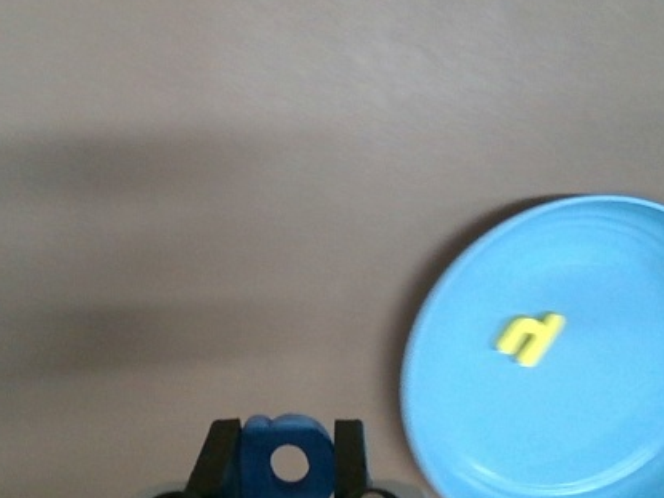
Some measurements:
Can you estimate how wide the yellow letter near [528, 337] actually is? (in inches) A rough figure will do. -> About 1 inch.
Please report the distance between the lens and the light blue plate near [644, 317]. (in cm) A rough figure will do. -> Close to 34 centimeters.
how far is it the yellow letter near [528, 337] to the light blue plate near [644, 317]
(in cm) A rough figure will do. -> It's about 7 centimeters.
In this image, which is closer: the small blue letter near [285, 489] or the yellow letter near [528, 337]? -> The small blue letter is closer to the camera.
